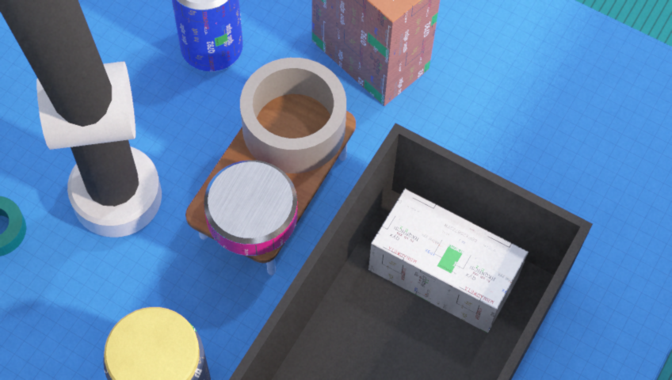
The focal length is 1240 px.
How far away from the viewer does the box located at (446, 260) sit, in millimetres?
1132 mm
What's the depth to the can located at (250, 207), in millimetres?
1119 mm
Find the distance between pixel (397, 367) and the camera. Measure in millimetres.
1154 mm
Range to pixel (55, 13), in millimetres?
813 mm
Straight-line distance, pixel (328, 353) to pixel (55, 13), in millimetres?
473 mm
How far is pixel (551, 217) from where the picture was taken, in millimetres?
1106 mm
